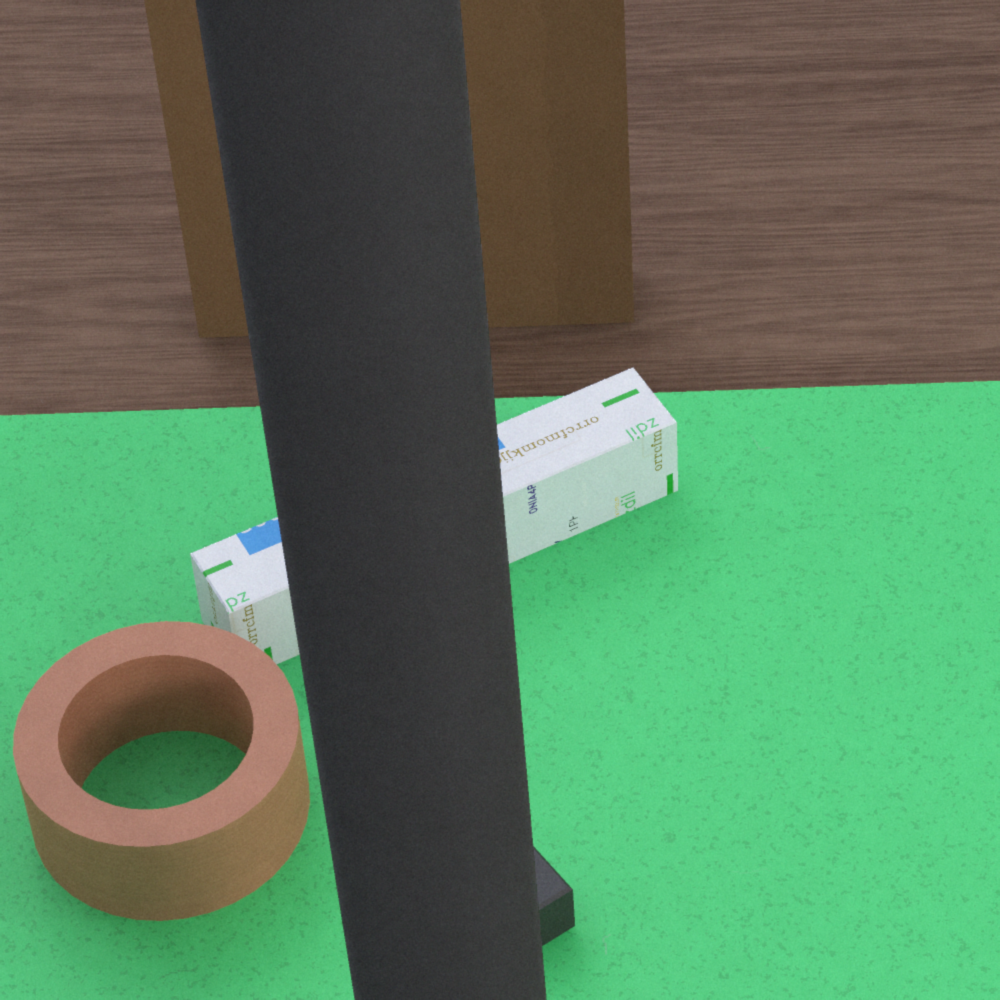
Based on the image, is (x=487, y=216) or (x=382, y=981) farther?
(x=487, y=216)

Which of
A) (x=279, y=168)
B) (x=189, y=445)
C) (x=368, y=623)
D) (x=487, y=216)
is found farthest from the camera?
(x=487, y=216)

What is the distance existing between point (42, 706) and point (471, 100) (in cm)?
136.4

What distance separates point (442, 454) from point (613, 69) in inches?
73.28

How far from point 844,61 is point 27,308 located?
739 millimetres

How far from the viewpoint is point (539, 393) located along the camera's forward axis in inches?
110.38

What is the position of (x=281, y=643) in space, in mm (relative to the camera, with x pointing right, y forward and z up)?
(-89, 1432, -58)

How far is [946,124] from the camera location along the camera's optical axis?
117.77 inches

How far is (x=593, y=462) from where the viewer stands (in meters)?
1.452

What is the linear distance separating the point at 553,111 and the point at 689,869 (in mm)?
1388

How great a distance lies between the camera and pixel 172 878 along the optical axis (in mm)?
1338

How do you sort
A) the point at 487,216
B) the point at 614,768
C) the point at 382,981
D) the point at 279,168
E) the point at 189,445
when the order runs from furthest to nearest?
the point at 487,216 > the point at 189,445 > the point at 614,768 > the point at 382,981 > the point at 279,168

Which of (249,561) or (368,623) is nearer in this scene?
(368,623)

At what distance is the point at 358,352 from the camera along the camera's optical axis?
782mm

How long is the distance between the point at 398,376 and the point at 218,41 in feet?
0.318

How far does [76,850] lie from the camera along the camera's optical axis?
1.337 meters

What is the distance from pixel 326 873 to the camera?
53.88 inches

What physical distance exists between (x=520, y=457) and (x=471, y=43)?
4.004ft

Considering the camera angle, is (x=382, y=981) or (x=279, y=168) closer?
(x=279, y=168)

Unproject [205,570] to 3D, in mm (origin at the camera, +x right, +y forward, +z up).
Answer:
(-119, 1419, -28)

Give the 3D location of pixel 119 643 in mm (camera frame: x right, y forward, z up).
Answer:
(-150, 1389, -57)

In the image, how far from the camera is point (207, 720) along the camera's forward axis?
1.411m

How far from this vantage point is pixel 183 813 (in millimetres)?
1331
